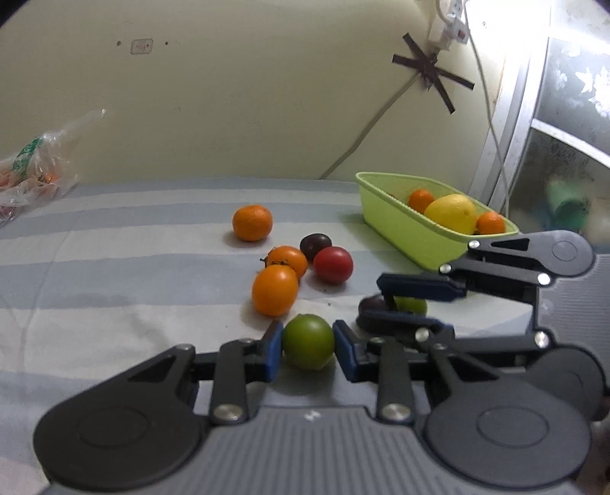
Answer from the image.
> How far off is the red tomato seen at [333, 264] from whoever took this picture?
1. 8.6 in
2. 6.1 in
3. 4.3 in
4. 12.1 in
1
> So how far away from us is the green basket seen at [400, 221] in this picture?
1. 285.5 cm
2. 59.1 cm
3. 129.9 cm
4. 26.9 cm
4
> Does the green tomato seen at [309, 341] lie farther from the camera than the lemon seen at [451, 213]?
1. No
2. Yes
1
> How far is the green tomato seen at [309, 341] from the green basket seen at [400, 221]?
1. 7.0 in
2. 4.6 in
1
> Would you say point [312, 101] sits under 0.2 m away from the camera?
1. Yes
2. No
2
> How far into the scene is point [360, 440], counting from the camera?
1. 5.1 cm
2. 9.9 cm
1
